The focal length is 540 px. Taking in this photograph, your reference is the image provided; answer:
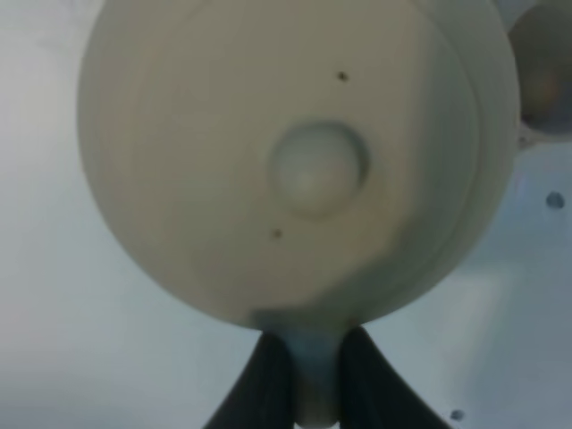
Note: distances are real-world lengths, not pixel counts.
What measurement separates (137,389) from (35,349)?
5.1 centimetres

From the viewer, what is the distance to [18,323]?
0.839ft

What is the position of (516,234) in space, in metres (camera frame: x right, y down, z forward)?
(0.110, 0.009, 0.265)

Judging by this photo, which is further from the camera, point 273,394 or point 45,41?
point 45,41

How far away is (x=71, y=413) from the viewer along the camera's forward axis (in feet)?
0.883

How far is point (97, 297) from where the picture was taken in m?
0.255

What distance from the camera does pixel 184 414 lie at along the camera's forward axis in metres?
0.274

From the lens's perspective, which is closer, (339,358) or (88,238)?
(339,358)

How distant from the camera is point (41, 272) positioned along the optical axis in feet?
0.822

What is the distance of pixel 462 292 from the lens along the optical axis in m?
0.270

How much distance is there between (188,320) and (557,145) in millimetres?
192

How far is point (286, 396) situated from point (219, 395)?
0.188 metres

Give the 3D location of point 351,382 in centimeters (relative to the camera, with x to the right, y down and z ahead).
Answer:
(1.1, 2.9, 9.5)

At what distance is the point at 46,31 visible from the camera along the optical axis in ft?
0.739

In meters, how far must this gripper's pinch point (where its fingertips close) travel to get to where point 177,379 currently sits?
0.166

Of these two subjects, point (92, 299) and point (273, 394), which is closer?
point (273, 394)

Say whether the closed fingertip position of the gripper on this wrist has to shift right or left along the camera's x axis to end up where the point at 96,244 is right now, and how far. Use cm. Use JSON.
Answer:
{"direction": "left", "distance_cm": 8.9}

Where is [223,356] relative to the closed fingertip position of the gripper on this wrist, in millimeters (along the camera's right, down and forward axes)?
(-34, 39, 146)

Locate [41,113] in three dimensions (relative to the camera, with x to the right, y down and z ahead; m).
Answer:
(-0.105, -0.043, 0.234)

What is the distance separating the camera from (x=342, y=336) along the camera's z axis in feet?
0.360

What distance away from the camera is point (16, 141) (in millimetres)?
236

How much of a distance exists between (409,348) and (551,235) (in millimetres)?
88

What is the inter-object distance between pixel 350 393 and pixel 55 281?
0.196m

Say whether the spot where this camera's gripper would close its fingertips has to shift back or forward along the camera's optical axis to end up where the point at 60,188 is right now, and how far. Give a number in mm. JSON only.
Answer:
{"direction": "forward", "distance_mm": 121}

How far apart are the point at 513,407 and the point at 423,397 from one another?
0.048 m
